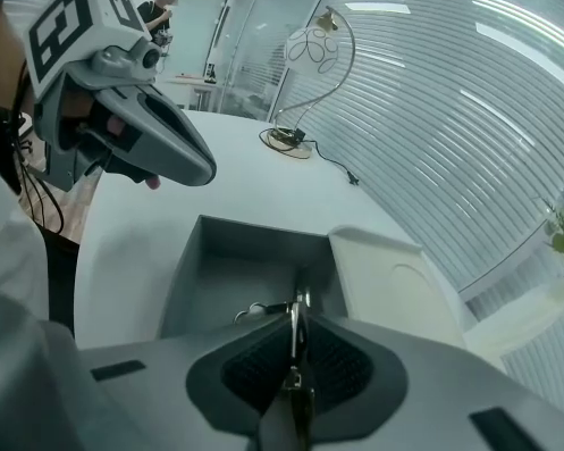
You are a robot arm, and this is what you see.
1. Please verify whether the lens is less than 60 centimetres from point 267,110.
No.
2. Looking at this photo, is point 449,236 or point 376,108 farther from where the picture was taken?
Point 376,108.
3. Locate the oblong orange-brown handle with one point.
Not in frame.
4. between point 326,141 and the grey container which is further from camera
Point 326,141.
